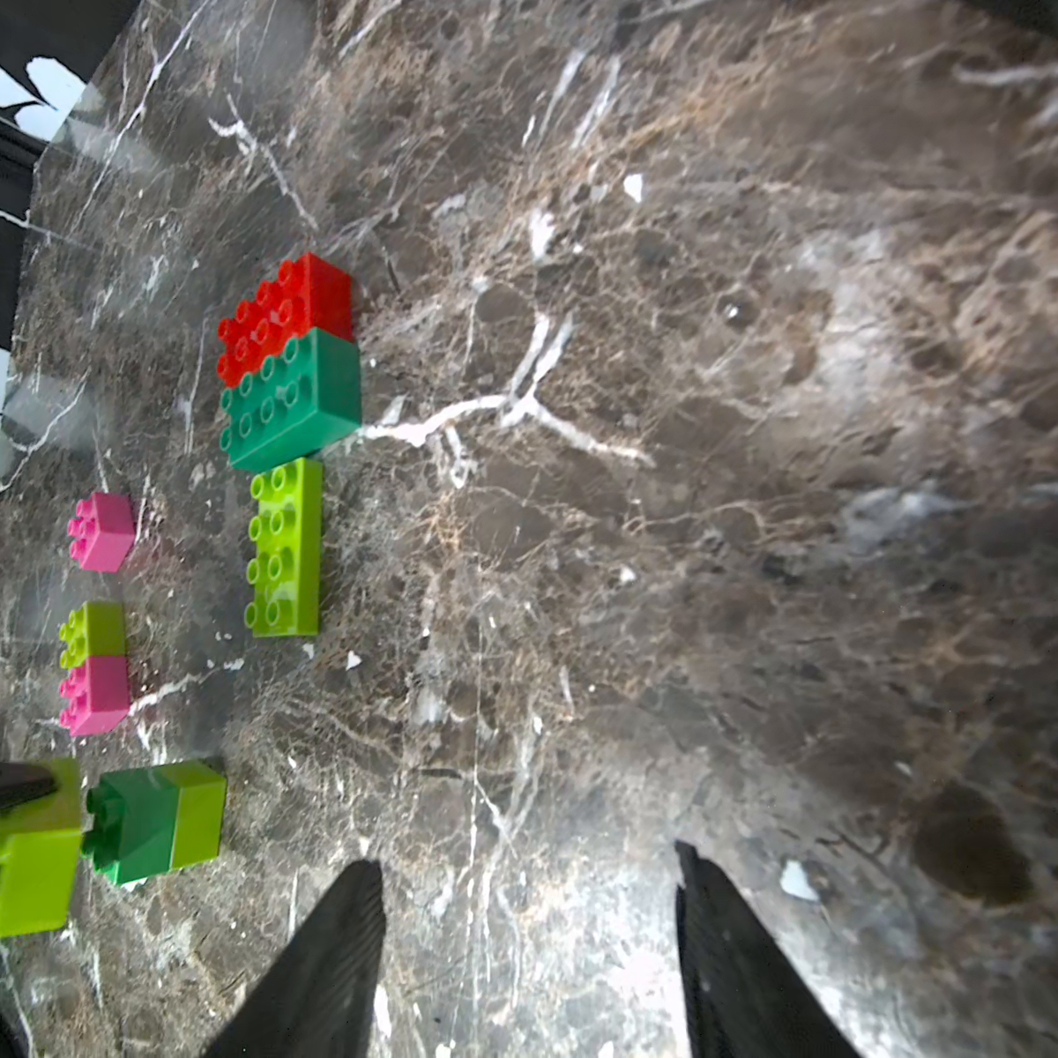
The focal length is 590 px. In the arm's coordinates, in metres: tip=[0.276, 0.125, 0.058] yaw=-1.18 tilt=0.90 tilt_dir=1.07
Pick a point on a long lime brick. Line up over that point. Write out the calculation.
Long lime brick: at (286, 547)
Going straight down, the gripper lands at: (665, 821)
Error right in the picture ≈ -0.148 m
Error up in the picture ≈ 0.073 m
Picture right, in the arm's axes = (cos(yaw), sin(yaw)) = (cos(-1.18), sin(-1.18)) = (0.381, -0.925)
Picture up, in the arm's axes = (-sin(yaw), cos(yaw)) = (0.925, 0.381)
Move = error right × picture right + error up × picture up = -0.148 × (0.381, -0.925) + 0.073 × (0.925, 0.381) = (0.011, 0.165) m
New position = tip + move = (0.276, 0.125) + (0.011, 0.165) = (0.287, 0.290) m
Length of the move = √(0.011² + 0.165²) = 0.165 m
Lined up before the move (within 0.02 m)? 0.165 ≥ 0.02, so no
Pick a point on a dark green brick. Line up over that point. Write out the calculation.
Dark green brick: at (293, 403)
Going straight down, the gripper lands at: (665, 821)
Error right in the picture ≈ -0.125 m
Error up in the picture ≈ 0.117 m
Picture right, in the arm's axes = (cos(yaw), sin(yaw)) = (cos(-1.18), sin(-1.18)) = (0.381, -0.925)
Picture up, in the arm's axes = (-sin(yaw), cos(yaw)) = (0.925, 0.381)
Move = error right × picture right + error up × picture up = -0.125 × (0.381, -0.925) + 0.117 × (0.925, 0.381) = (0.061, 0.160) m
New position = tip + move = (0.276, 0.125) + (0.061, 0.160) = (0.337, 0.285) m
Length of the move = √(0.061² + 0.160²) = 0.171 m
Lined up before the move (within 0.02 m)? 0.171 ≥ 0.02, so no
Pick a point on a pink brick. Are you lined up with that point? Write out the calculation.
Pink brick: at (106, 530)
Going straight down, the gripper lands at: (665, 821)
Error right in the picture ≈ -0.334 m
Error up in the picture ≈ 0.103 m
Picture right, in the arm's axes = (cos(yaw), sin(yaw)) = (cos(-1.18), sin(-1.18)) = (0.381, -0.925)
Picture up, in the arm's axes = (-sin(yaw), cos(yaw)) = (0.925, 0.381)
Move = error right × picture right + error up × picture up = -0.334 × (0.381, -0.925) + 0.103 × (0.925, 0.381) = (-0.032, 0.348) m
New position = tip + move = (0.276, 0.125) + (-0.032, 0.348) = (0.244, 0.473) m
Length of the move = √((-0.032)² + 0.348²) = 0.349 m
Lined up (within 0.02 m)? 0.349 ≥ 0.02, so no
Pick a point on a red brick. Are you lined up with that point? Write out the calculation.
Red brick: at (289, 308)
Going straight down, the gripper lands at: (665, 821)
Error right in the picture ≈ -0.129 m
Error up in the picture ≈ 0.152 m
Picture right, in the arm's axes = (cos(yaw), sin(yaw)) = (cos(-1.18), sin(-1.18)) = (0.381, -0.925)
Picture up, in the arm's axes = (-sin(yaw), cos(yaw)) = (0.925, 0.381)
Move = error right × picture right + error up × picture up = -0.129 × (0.381, -0.925) + 0.152 × (0.925, 0.381) = (0.091, 0.177) m
New position = tip + move = (0.276, 0.125) + (0.091, 0.177) = (0.367, 0.302) m
Length of the move = √(0.091² + 0.177²) = 0.199 m
Lined up (within 0.02 m)? 0.199 ≥ 0.02, so no
